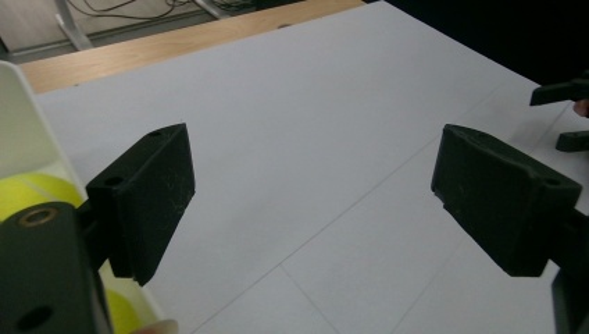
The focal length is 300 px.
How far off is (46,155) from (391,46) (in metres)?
0.501

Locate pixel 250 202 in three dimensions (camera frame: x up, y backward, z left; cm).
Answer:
(-3.2, -27.2, 3.9)

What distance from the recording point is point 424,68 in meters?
0.488

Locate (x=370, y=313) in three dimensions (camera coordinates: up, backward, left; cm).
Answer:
(-11.1, -22.7, -5.7)

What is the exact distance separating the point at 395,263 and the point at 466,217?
18.7cm

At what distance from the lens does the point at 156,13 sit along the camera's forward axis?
185.7 centimetres

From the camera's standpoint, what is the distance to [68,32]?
150.1cm

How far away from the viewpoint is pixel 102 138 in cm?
29.5

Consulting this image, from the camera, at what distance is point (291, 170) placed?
30.3cm

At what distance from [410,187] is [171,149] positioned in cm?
28.1

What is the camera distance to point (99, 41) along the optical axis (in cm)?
157.1

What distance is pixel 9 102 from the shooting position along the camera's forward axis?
0.222 metres

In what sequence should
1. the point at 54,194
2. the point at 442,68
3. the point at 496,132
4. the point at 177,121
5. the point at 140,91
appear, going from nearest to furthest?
the point at 54,194 < the point at 177,121 < the point at 140,91 < the point at 496,132 < the point at 442,68

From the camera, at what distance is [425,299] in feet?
0.791

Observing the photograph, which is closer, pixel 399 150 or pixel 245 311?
pixel 245 311

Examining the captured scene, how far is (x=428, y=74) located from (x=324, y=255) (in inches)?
14.57

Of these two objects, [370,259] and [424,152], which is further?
[424,152]

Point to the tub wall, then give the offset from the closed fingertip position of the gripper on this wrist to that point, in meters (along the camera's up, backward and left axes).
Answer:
(21, 118), offset (0.032, -0.123, 0.215)
